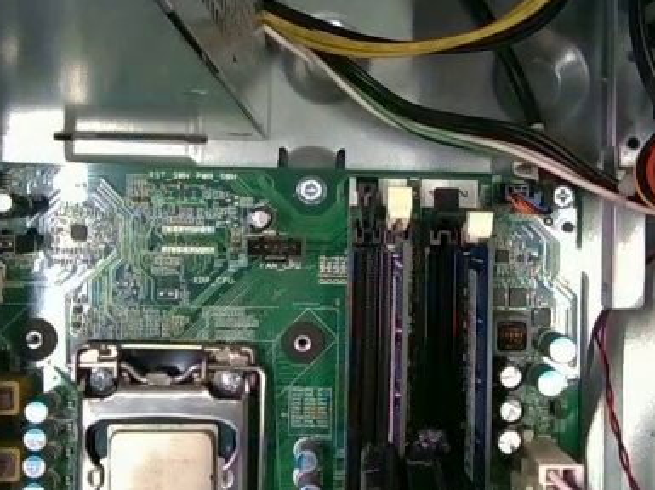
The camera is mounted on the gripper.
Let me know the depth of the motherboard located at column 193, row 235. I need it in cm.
It's about 19.3cm away.
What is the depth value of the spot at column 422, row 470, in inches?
Close to 5.1in.
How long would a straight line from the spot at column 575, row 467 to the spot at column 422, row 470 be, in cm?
It comes to 6.5cm.
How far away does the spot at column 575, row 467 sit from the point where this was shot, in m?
It's roughly 0.173m from the lens.
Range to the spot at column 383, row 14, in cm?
I'd say 20.1cm.
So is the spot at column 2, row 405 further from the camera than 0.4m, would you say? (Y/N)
N.
